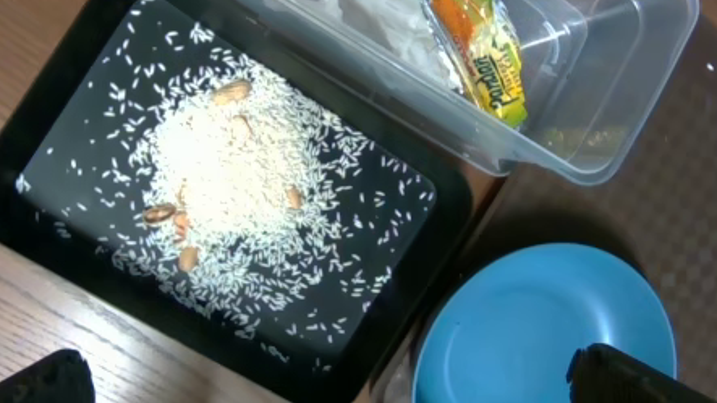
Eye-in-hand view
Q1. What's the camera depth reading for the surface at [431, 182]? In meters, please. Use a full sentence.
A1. The distance from the camera to the surface at [431, 182] is 0.388 m.

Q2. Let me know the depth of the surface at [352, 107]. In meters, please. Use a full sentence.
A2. In this image, the depth of the surface at [352, 107] is roughly 0.366 m.

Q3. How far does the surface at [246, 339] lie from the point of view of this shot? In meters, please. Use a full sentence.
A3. In this image, the depth of the surface at [246, 339] is roughly 0.365 m.

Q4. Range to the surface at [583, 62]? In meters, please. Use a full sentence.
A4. The camera is separated from the surface at [583, 62] by 0.382 m.

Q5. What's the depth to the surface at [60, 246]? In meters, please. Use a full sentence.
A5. From the lens, the surface at [60, 246] is about 0.329 m away.

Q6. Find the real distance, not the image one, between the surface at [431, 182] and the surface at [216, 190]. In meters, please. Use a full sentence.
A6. The distance separating the surface at [431, 182] and the surface at [216, 190] is roughly 0.154 m.

